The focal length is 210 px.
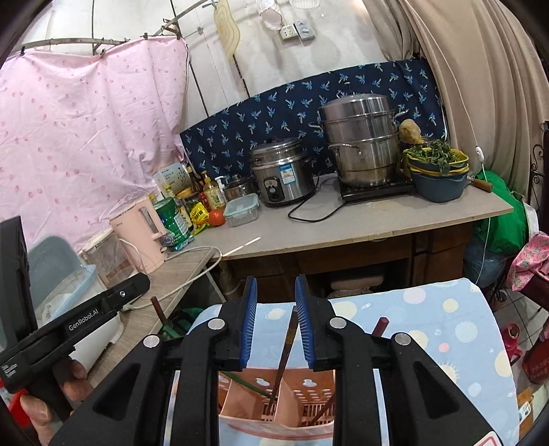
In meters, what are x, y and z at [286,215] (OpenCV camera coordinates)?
(0.046, -0.030, 0.822)

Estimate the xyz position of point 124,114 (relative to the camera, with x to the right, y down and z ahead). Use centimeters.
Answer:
(-73.6, -53.9, 76.5)

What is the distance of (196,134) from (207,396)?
1.293 meters

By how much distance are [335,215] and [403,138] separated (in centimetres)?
43.7

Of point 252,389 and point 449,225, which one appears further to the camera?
point 449,225

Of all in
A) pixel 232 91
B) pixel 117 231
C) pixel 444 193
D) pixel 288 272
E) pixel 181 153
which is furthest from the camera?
pixel 181 153

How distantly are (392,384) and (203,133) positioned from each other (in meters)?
1.285

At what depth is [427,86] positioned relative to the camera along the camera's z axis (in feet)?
2.178

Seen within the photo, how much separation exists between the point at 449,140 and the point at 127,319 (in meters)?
1.418

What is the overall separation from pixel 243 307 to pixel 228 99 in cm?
127.6

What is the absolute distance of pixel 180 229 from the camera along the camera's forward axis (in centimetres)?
82.9

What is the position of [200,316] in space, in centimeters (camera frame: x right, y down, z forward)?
(-19.8, 24.9, 51.4)

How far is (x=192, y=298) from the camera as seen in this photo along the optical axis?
747mm

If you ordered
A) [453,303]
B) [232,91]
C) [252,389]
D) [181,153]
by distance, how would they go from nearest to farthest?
[252,389], [453,303], [232,91], [181,153]

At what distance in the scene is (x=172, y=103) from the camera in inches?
39.15

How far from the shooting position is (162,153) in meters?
1.028

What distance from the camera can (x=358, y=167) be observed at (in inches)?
26.88

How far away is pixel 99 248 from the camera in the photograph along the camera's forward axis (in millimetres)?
481

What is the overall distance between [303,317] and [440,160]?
63.8 centimetres

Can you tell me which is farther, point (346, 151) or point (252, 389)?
point (346, 151)

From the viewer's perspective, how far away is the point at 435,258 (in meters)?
0.640

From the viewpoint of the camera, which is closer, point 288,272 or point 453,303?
point 453,303

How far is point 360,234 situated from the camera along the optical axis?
555mm
